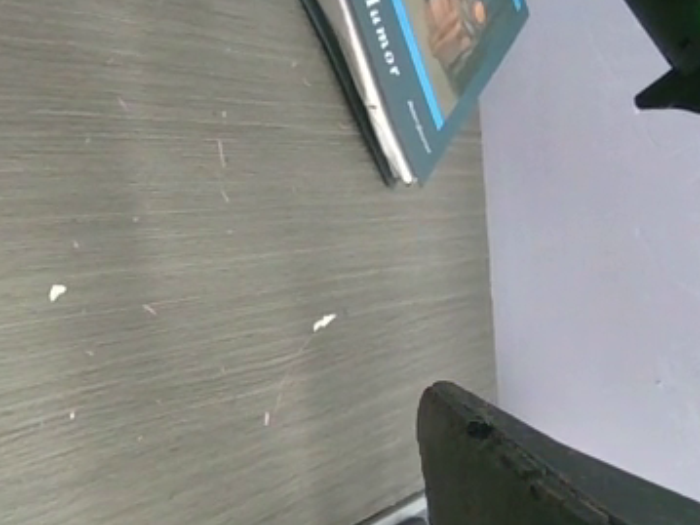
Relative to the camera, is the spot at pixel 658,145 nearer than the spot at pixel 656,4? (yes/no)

no

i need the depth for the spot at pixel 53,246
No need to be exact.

403 mm

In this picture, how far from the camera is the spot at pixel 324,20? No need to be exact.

600 mm

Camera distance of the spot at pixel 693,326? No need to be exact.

783 mm

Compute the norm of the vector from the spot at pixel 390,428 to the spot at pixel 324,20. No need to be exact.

310 mm

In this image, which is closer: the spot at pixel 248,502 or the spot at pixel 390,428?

the spot at pixel 248,502

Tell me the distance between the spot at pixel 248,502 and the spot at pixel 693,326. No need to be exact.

450 mm

